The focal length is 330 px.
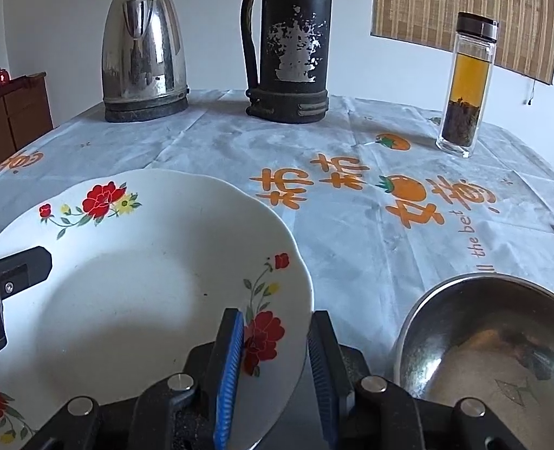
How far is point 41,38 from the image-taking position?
1608 mm

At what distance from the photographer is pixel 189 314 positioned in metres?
0.156

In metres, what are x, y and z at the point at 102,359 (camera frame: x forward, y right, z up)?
(0.133, -0.083, -0.063)

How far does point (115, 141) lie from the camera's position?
0.429 metres

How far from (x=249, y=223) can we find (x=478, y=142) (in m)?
0.540

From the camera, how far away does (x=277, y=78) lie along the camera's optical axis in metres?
0.466

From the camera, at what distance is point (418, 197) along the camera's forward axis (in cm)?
32.4

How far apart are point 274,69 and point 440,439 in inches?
19.33

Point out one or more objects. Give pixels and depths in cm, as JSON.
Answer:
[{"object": "steel bowl", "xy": [513, 370], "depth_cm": 11.9}, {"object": "plate", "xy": [139, 294], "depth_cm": 16.3}]

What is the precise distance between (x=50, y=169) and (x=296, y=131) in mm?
344

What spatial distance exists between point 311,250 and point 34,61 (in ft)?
8.509

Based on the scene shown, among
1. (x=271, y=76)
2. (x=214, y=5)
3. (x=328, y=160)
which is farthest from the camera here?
(x=214, y=5)

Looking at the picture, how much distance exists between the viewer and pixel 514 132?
62.09 inches

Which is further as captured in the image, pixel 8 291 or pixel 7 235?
pixel 7 235

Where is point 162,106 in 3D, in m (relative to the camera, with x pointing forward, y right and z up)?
(0.516, -0.193, 0.201)

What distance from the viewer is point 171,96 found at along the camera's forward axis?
1.715 feet

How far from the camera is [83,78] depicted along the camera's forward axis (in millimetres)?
1775

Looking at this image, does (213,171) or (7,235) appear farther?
(213,171)
